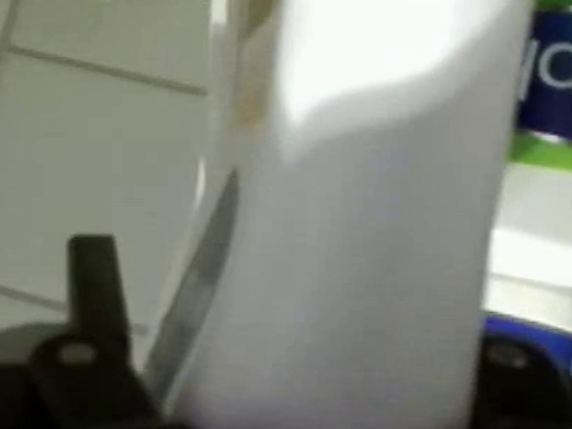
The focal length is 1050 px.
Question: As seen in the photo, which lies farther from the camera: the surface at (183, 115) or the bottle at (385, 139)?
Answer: surface at (183, 115)

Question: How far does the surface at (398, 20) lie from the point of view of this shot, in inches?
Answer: 5.1

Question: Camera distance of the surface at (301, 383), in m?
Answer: 0.132

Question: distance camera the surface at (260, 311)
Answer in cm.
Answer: 13.3

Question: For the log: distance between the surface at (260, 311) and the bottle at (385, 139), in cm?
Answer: 2.6

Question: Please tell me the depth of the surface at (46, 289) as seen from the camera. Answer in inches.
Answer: 11.8

